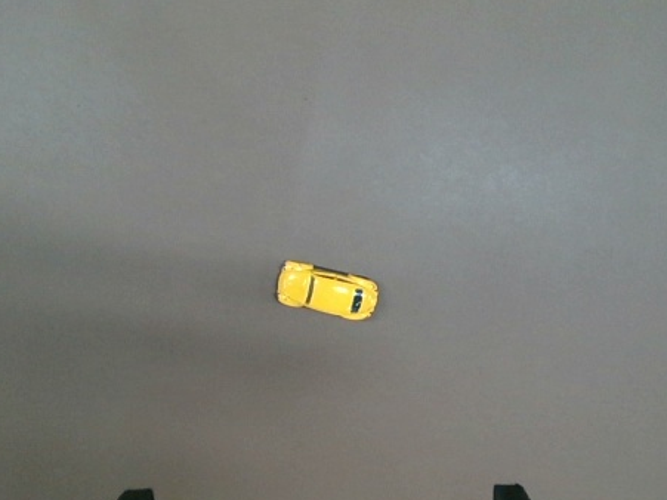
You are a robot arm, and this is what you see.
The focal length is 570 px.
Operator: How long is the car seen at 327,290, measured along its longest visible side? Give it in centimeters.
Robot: 10.7 centimeters.
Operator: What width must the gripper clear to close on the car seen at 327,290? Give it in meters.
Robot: 0.045 meters.
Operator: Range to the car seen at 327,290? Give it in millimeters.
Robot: 592 millimeters.
